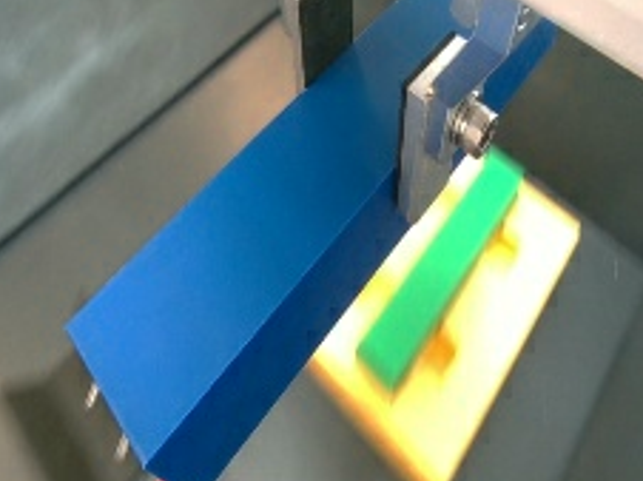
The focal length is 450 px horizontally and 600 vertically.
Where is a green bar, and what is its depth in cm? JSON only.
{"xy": [391, 342], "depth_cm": 34.5}
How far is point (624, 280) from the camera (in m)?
0.457
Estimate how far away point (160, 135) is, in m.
0.544
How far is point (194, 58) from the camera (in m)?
0.577
